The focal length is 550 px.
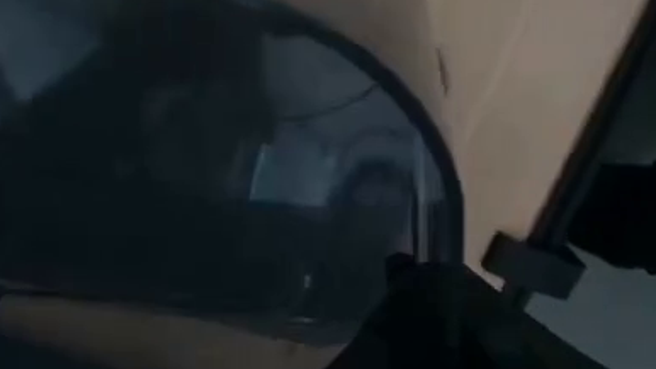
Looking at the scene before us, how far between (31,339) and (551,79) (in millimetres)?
279

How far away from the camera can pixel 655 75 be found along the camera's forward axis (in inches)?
11.54

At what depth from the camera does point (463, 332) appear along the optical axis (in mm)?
76

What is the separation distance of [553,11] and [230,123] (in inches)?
8.34

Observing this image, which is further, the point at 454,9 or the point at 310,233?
the point at 454,9

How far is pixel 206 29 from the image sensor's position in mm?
153

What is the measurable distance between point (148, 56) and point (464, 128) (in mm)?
199

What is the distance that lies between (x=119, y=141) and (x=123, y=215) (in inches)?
0.80

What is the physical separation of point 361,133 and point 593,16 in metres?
0.202

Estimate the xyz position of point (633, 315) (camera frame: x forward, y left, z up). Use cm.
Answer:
(99.9, -59.1, -25.4)

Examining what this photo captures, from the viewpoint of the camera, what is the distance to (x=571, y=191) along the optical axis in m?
0.314

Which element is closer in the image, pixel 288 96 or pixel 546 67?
pixel 288 96

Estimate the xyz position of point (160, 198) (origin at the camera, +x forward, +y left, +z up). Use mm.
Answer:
(159, 46, -4)

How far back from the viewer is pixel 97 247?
0.532 ft

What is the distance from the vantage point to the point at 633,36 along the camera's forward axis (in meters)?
0.287

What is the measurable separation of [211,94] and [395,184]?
0.056m

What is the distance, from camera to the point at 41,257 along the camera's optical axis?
6.46 inches

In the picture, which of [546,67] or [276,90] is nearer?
[276,90]

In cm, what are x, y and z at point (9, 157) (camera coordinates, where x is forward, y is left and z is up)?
(16.0, 8.6, 0.7)

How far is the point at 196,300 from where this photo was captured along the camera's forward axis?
0.536 ft

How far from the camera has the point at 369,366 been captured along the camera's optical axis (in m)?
0.063
